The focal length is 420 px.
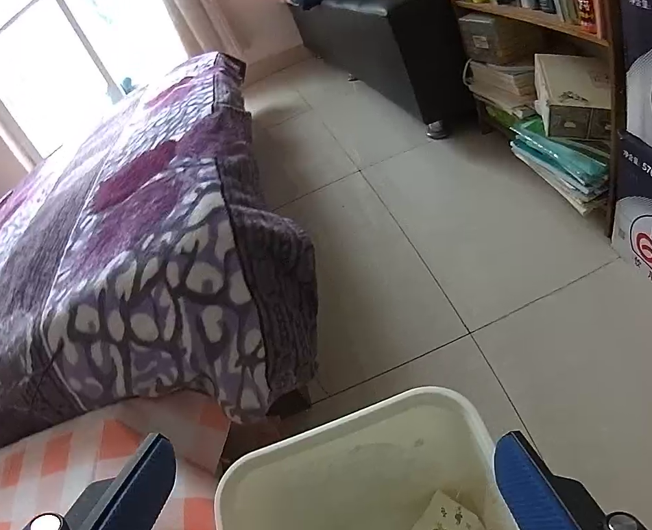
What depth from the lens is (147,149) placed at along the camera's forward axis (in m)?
0.74

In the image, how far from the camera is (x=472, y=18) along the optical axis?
0.77 meters

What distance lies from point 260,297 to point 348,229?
0.50 m

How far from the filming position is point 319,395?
0.67 metres

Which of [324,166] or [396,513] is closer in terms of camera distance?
[396,513]

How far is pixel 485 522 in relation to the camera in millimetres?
387

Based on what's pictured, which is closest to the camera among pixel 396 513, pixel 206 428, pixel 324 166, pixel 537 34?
pixel 396 513

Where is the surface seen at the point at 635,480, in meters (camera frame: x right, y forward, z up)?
(0.401, 0.381, -0.261)

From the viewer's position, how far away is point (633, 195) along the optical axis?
0.52m

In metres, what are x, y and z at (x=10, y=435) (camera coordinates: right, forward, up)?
(-0.484, 0.470, -0.235)

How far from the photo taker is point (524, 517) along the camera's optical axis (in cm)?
7.9

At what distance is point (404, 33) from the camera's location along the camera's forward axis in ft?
2.80

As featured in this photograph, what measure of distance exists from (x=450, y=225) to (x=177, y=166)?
0.53m

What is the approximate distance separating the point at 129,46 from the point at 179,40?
374 millimetres

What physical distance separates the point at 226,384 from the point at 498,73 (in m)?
0.81

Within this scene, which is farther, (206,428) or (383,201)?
(383,201)

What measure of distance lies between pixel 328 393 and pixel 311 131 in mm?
999

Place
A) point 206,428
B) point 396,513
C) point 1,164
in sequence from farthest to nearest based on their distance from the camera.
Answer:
point 1,164 > point 206,428 > point 396,513

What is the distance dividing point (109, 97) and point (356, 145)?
70.95 inches

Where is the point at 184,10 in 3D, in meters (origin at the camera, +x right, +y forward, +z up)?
(-0.721, 1.814, 1.339)

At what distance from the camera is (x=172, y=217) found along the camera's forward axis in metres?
0.49

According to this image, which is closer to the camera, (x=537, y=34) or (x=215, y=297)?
(x=215, y=297)

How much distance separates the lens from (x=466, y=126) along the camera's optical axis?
1087 millimetres
